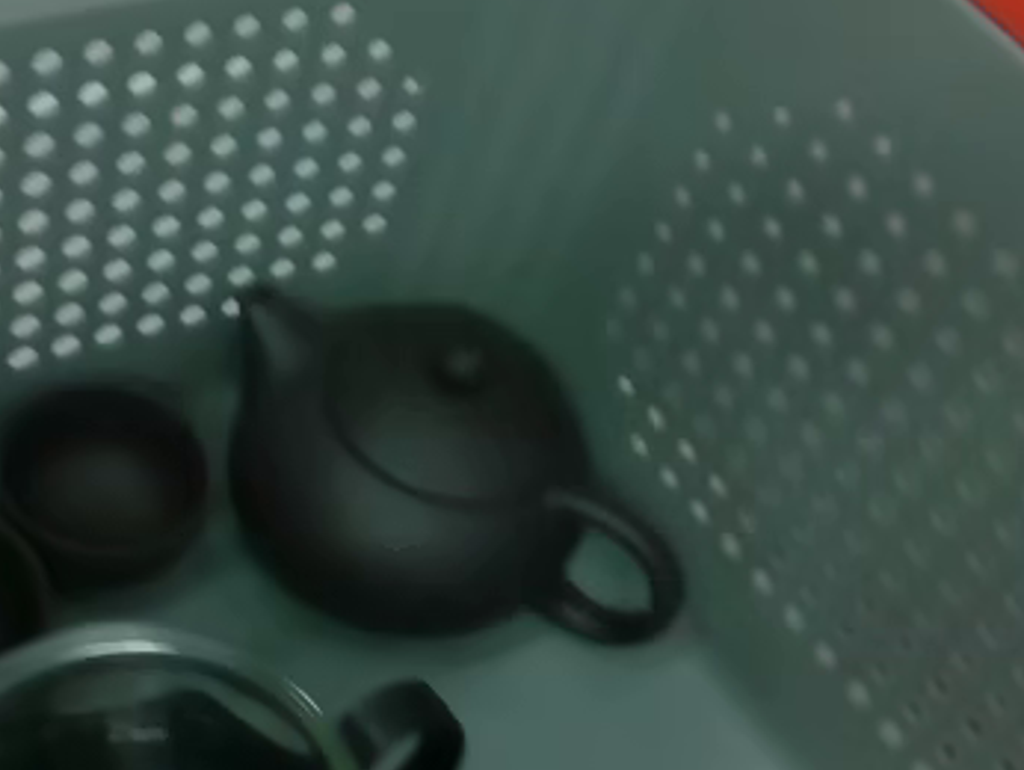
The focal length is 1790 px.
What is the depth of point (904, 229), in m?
0.323
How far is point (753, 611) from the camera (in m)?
0.390
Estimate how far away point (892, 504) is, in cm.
34.5
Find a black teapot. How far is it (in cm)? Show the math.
Pixel: (409, 463)
Opposite edges: (447, 633), (474, 311)
Apparent span = sqrt((474 - 447)^2 + (633 - 311)^2) = 323 px
Physical span: about 6.9 cm
Distance = focal length * physical span / apparent span = 1790 * 6.9 / 323 = 38.2 cm
